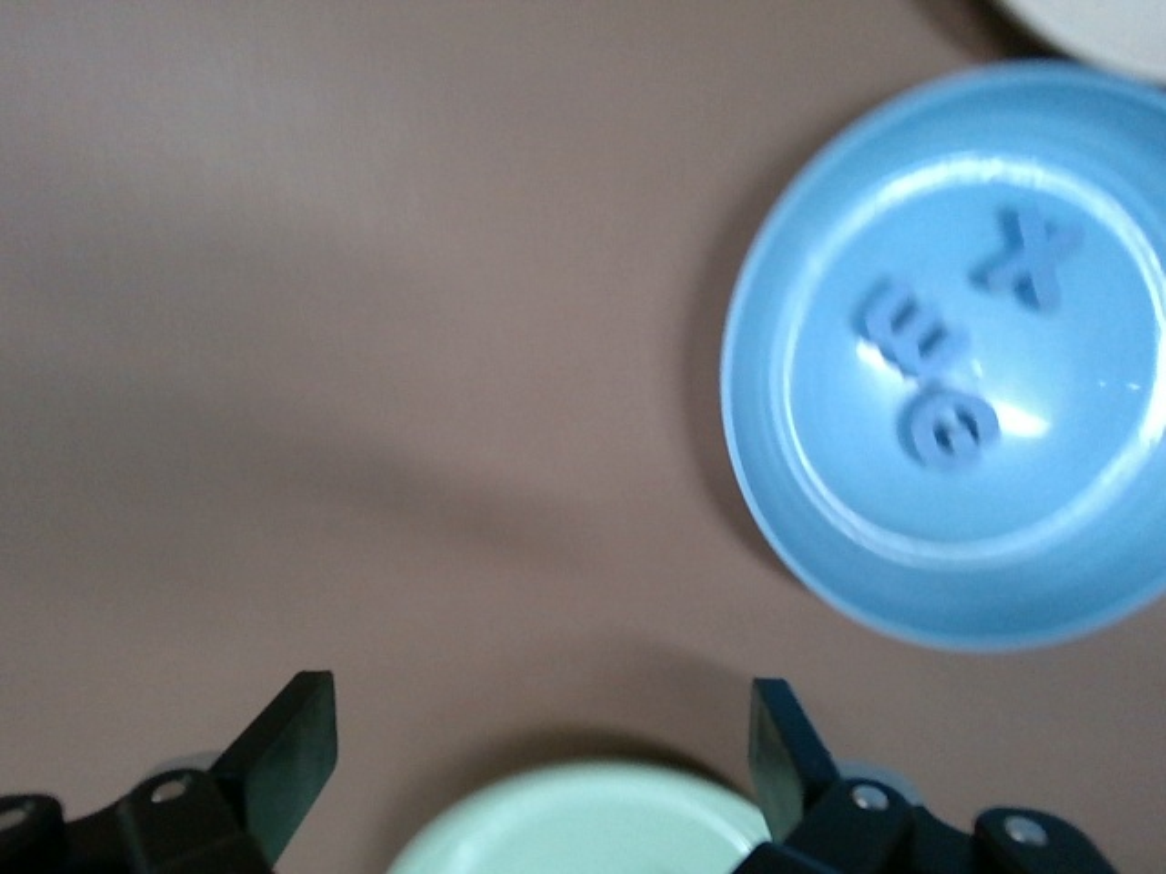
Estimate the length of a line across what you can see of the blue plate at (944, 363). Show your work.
Actual span ≈ 19.7 cm
Opposite edges: (943, 81), (943, 647)
Span in pixels = 647 - 81 = 566 px
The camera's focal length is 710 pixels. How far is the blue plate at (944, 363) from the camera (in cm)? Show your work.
Depth = focal length · actual span / span in pixels = 710 · 19.7 / 566 = 24.7 cm
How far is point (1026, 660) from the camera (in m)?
0.284
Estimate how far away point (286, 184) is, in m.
0.255
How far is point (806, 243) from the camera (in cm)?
25.2
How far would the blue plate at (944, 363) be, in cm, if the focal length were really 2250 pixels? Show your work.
Depth = focal length · actual span / span in pixels = 2250 · 19.7 / 566 = 78.3 cm
